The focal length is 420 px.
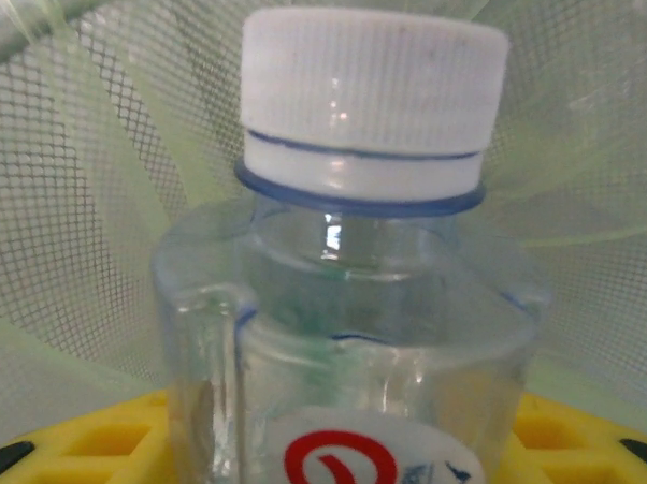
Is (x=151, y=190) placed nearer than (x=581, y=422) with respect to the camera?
No

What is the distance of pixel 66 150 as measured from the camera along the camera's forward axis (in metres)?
0.120

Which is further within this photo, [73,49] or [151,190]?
[151,190]

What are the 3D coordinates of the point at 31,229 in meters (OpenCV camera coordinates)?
(-0.084, -0.004, 0.119)

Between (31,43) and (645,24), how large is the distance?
0.169 m

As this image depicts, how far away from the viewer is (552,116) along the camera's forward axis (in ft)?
0.523

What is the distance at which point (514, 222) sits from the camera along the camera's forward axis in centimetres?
20.1

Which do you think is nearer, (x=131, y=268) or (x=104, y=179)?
(x=104, y=179)

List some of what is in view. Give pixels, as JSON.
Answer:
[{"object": "clear bottle", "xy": [350, 334]}]

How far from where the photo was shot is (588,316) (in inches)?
7.40

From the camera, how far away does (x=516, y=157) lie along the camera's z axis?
0.592ft

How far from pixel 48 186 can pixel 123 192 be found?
0.026 m

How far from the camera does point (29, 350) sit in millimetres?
130

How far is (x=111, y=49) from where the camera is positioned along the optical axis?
0.116m

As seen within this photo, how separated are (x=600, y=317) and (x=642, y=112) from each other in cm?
9.0

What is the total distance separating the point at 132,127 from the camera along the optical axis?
0.440 feet

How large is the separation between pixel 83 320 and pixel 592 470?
0.154m

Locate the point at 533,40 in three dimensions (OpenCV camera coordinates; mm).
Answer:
(71, -68, 140)
